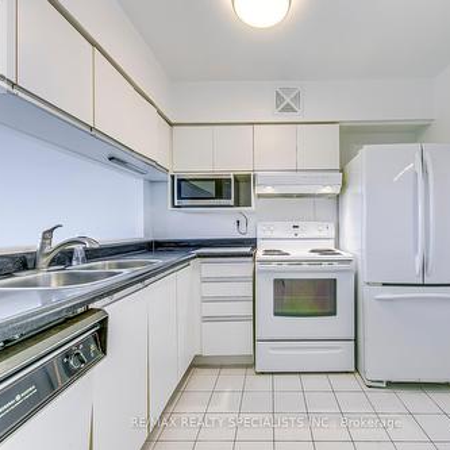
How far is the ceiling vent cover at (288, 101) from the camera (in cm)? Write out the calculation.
Opposite edges: (275, 99), (301, 99)
Physical span ~ 23.4 cm
Span in the image = 301 - 275 = 26 px
Focal length ~ 300 px
Depth = focal length * physical span / span in the image = 300 * 23.4 / 26 = 270.0 cm
